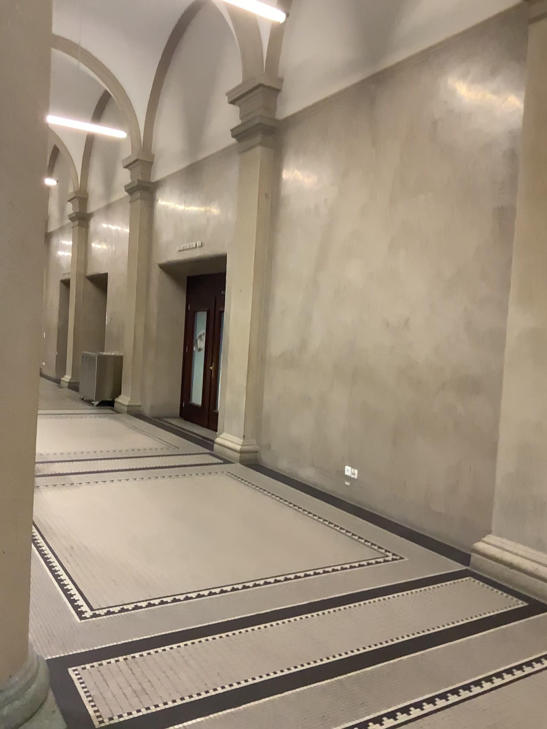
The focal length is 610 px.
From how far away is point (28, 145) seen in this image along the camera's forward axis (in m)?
2.18

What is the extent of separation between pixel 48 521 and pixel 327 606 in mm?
2497

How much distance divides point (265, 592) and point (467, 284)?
9.15ft

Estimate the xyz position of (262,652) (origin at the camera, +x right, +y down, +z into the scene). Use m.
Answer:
(-0.05, 1.49, 3.06)

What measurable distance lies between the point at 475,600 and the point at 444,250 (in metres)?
2.67

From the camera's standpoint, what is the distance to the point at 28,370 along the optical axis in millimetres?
2242

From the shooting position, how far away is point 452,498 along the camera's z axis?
4965mm

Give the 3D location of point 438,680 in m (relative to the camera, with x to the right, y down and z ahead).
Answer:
(0.80, 1.56, 2.92)

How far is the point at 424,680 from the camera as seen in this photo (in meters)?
2.91

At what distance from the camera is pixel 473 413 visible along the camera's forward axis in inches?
189

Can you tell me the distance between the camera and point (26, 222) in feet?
7.12

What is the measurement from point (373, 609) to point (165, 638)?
4.18ft

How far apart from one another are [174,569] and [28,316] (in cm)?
239

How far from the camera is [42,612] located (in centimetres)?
331

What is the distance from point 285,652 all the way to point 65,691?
3.51 feet

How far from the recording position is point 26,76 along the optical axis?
7.09ft

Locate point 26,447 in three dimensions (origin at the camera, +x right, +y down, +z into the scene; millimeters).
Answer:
(-921, 338, 2266)

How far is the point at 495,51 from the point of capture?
4.58 m
